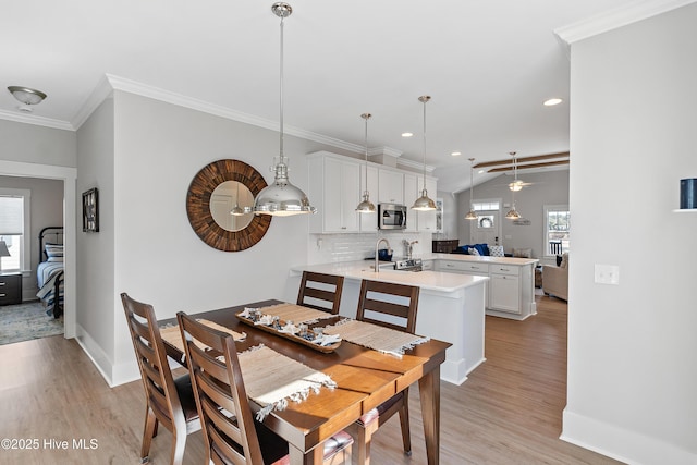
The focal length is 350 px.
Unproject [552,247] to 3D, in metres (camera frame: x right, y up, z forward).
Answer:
(5.60, -0.42, 9.61)

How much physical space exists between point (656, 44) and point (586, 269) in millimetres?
1314

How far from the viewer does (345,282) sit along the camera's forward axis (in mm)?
3986

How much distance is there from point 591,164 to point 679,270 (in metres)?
0.73

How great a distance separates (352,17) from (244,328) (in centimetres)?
199

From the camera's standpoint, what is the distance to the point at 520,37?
231cm

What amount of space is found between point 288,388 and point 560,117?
13.8ft

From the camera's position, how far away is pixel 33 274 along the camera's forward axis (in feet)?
20.8

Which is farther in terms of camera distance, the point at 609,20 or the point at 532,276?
the point at 532,276

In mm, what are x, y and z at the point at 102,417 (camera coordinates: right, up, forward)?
(-1778, -1340, 2537)

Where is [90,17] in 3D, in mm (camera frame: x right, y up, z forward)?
(-1540, 1283, 2096)

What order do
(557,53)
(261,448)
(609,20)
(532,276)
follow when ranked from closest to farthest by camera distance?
1. (261,448)
2. (609,20)
3. (557,53)
4. (532,276)

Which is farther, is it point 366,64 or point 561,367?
point 561,367

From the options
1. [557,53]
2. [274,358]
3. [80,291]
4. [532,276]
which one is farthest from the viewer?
[532,276]

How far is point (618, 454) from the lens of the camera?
81.0 inches

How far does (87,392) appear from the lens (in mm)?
2908

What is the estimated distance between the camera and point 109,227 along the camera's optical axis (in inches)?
122

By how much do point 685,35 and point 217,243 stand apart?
3.80 metres

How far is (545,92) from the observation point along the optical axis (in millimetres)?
3227

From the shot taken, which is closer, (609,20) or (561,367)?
(609,20)

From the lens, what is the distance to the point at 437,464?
190 centimetres

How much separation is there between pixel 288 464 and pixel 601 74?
2683 mm

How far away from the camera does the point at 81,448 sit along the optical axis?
2209 millimetres
